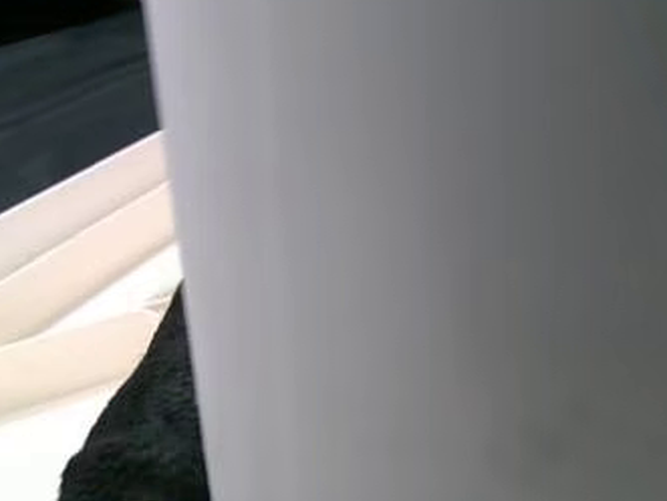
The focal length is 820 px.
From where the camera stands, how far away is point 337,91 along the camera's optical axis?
0.161ft

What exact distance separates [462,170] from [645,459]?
24mm

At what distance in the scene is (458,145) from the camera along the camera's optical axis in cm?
4.7

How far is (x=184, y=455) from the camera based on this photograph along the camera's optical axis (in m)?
0.073

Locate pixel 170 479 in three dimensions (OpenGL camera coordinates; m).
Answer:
(-0.014, -0.020, -0.072)

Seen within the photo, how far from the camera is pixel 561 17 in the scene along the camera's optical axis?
4.4cm

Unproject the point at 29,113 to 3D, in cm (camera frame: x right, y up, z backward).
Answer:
(-16.2, 7.4, -43.4)

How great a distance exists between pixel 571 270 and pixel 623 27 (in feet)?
0.048

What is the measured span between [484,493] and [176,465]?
0.094 feet

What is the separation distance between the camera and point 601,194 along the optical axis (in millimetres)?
47

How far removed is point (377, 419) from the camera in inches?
2.25

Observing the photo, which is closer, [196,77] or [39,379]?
[196,77]

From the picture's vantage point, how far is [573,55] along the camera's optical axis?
4.4cm

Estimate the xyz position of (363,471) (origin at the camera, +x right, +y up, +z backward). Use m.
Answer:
(0.002, -0.016, -0.060)

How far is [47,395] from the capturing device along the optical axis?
22.7 centimetres

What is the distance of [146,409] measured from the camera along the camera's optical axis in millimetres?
74

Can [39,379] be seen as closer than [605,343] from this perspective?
No

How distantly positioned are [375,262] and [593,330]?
0.014 m
